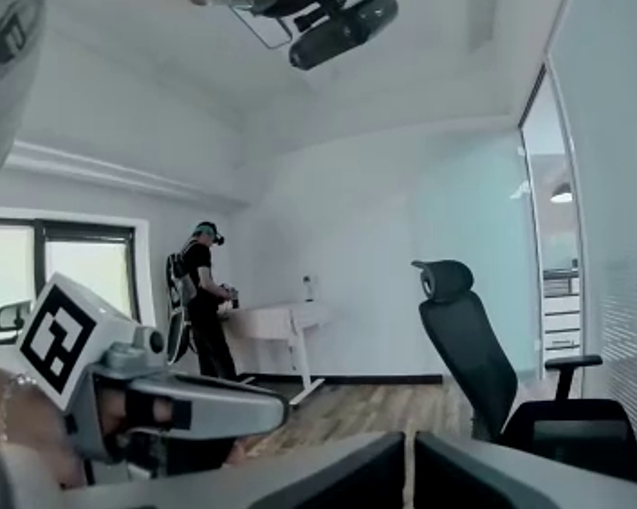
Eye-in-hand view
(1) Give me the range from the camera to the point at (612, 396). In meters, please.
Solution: The distance between the lens and the point at (612, 396) is 0.61 m.
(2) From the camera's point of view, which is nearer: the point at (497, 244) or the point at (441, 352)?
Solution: Measured from the camera, the closer of the point at (497, 244) and the point at (441, 352) is the point at (441, 352).
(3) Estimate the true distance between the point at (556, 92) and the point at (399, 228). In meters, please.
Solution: Straight-line distance, the point at (556, 92) to the point at (399, 228): 1.62 m.
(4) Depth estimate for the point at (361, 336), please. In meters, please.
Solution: Relative to the camera, the point at (361, 336) sits at a depth of 2.55 m.
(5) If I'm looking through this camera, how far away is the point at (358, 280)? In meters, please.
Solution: In camera coordinates, the point at (358, 280) has a depth of 2.59 m.
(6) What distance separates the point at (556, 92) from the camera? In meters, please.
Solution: From where the picture was taken, the point at (556, 92) is about 1.10 m away.
